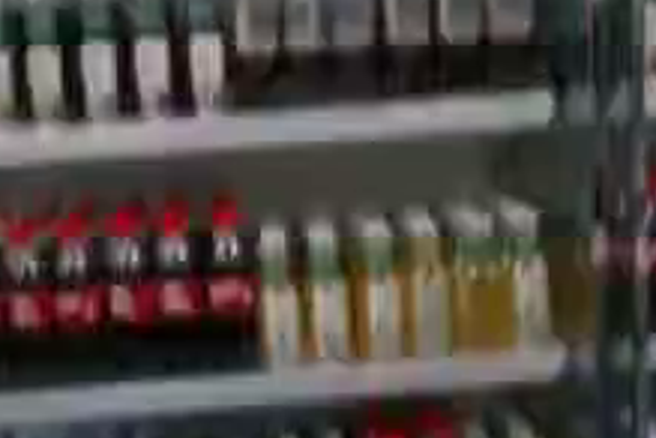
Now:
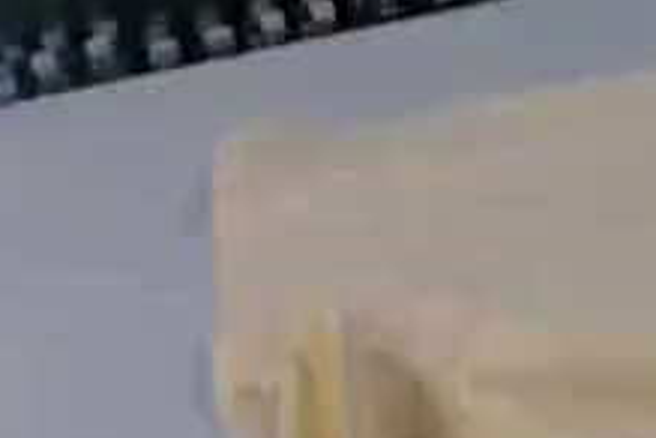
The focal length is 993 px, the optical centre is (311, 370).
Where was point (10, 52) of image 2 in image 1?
out of view
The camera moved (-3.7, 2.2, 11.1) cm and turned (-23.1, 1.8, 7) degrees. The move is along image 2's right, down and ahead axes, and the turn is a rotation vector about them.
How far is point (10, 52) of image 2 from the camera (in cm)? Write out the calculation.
Match in image 1: out of view, so can't triangulate
Estimated depth ≈ 137.4 cm
